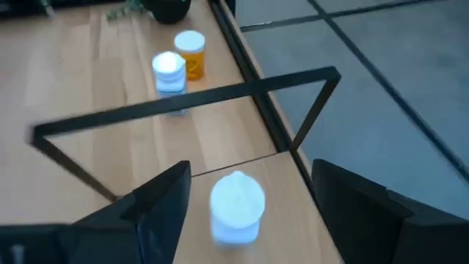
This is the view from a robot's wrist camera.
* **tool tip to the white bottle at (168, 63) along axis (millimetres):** 211
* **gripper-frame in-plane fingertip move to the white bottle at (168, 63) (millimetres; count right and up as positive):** (-93, 31)
